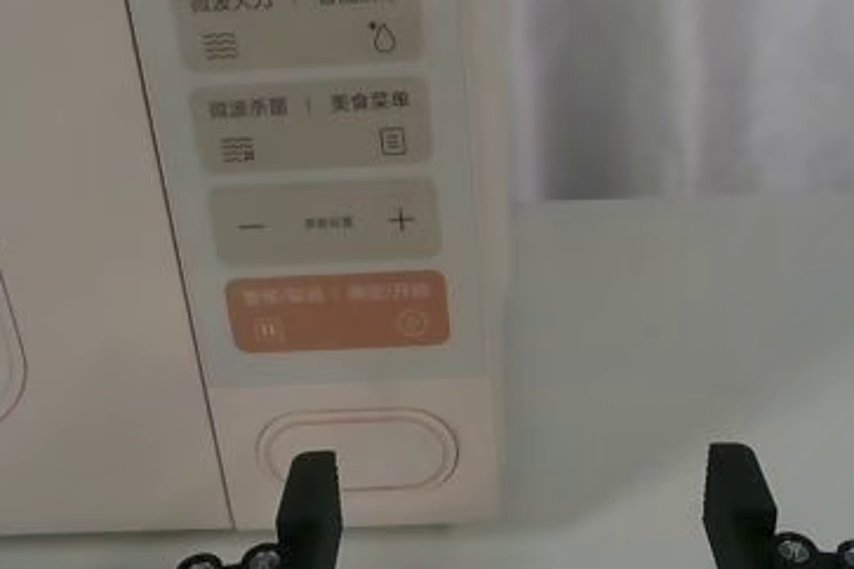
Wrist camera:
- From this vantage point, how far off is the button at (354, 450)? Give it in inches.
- ~10 in
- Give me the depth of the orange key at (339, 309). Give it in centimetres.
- ~25 cm
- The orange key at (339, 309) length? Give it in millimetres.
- ~59 mm
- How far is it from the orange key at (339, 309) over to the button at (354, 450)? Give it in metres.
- ~0.05 m
